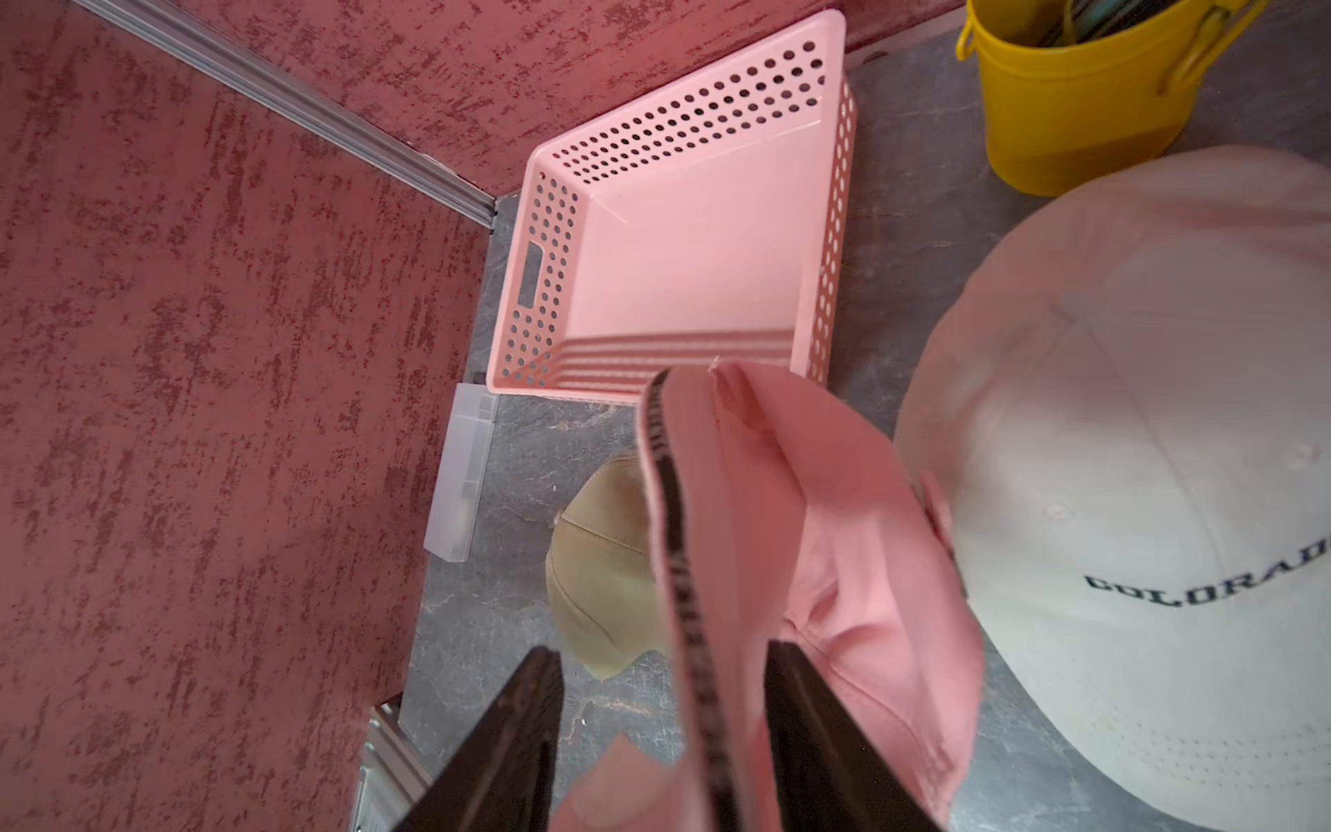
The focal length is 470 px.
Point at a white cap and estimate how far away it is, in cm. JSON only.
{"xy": [1116, 423], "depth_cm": 16.4}
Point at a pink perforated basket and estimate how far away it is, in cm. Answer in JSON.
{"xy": [676, 252], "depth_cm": 45.6}
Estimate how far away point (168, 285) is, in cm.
49.8
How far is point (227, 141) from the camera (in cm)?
53.0
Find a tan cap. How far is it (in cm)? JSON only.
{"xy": [598, 567], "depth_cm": 33.3}
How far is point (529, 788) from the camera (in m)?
0.075
